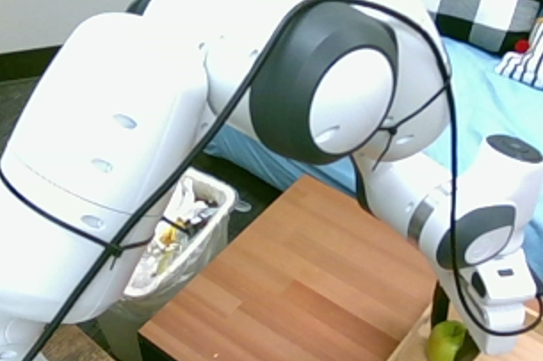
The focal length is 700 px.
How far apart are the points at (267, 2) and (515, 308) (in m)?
0.560
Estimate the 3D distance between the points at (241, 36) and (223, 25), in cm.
1.9
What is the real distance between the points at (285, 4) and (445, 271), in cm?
61.7
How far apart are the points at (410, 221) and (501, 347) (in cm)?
21.3
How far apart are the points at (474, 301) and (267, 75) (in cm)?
57.8
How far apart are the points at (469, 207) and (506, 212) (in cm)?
4.9
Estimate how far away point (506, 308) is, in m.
0.836
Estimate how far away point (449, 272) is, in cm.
95.0
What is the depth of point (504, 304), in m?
0.838
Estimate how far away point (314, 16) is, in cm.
42.3
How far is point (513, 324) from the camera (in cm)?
84.0
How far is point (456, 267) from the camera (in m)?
0.778
